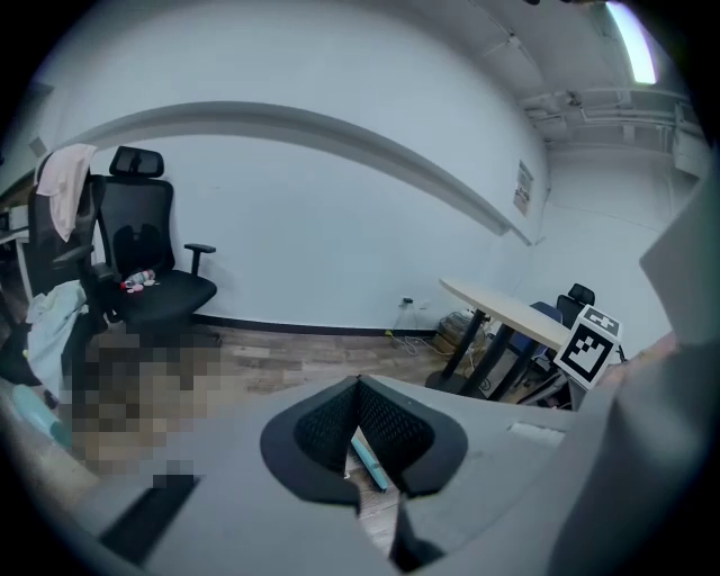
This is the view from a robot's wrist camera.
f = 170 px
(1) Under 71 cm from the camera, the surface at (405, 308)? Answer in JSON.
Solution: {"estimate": false}
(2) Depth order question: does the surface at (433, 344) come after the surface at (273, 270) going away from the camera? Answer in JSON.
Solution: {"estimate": true}
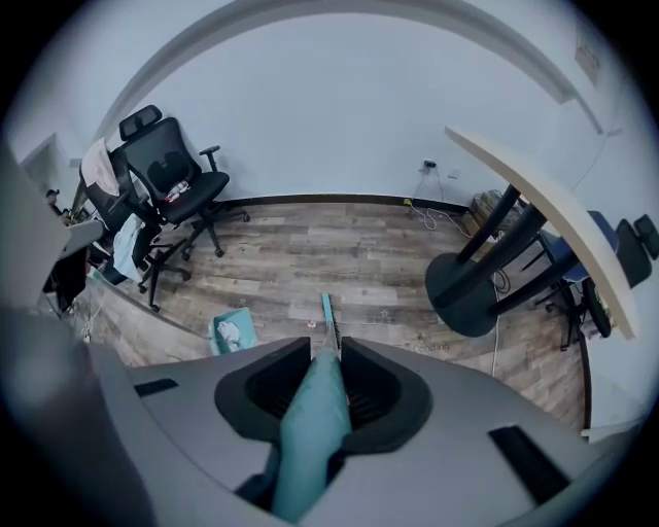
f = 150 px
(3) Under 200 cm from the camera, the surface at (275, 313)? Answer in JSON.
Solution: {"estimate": true}
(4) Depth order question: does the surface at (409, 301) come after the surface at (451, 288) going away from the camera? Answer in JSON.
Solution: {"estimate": true}
